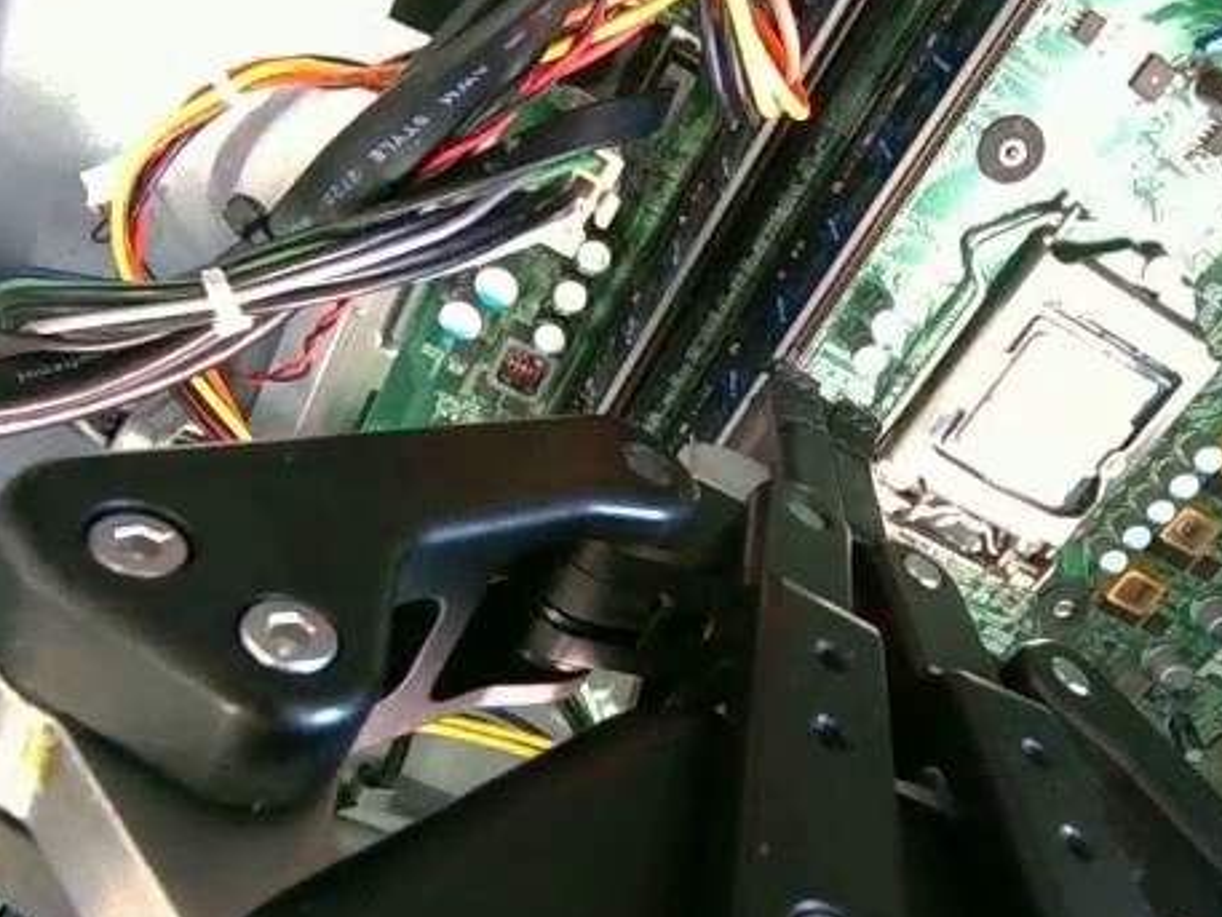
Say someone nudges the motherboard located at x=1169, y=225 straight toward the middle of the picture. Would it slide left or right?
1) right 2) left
2
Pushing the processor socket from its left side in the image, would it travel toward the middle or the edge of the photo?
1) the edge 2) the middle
1
